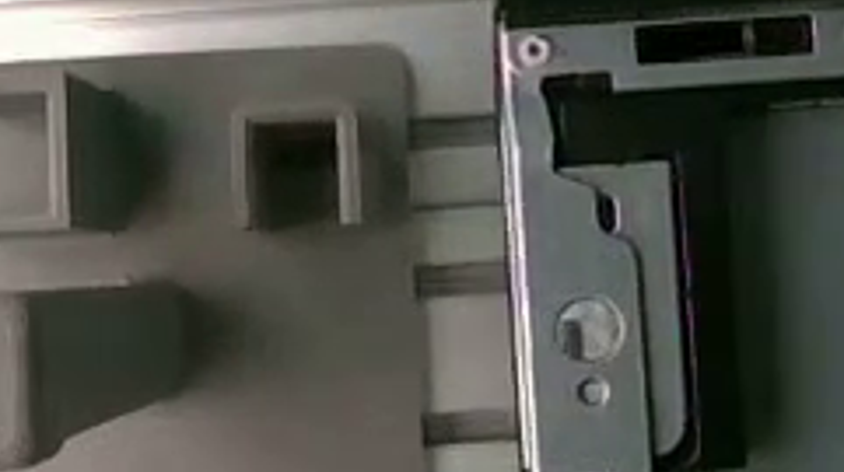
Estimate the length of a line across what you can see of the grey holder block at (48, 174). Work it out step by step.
Actual span ≈ 3.7 cm
Opposite edges: (40, 83), (54, 232)
Span in the image = sqrt((54 - 40)^2 + (232 - 83)^2) = 150 px
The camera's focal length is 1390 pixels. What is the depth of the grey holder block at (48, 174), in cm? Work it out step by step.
Depth = focal length * actual span / span in the image = 1390 * 3.7 / 150 = 34.3 cm
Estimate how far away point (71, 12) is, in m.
0.377
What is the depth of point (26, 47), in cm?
37.6
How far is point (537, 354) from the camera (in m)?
0.201
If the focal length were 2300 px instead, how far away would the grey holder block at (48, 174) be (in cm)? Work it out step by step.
Depth = focal length * actual span / span in the image = 2300 * 3.7 / 150 = 56.7 cm
